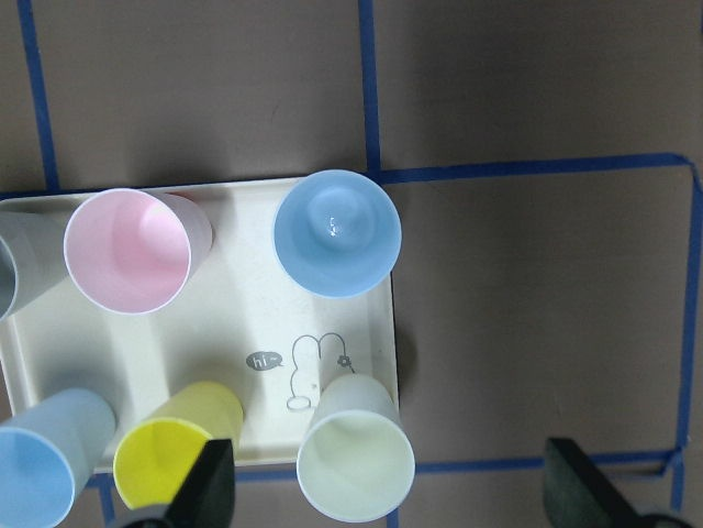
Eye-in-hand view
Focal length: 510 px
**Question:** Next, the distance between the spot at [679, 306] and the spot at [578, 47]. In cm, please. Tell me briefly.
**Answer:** It comes to 21 centimeters.

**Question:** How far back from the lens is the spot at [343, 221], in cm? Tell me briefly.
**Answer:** Looks like 38 centimeters.

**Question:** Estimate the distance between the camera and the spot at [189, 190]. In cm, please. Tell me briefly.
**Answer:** It's about 38 centimeters away.

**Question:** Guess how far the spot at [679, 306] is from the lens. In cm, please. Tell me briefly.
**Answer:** Depth: 40 centimeters.

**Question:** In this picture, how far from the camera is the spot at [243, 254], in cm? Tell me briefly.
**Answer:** 39 centimeters or so.

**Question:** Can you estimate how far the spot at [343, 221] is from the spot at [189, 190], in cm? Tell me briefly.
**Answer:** Looks like 12 centimeters.

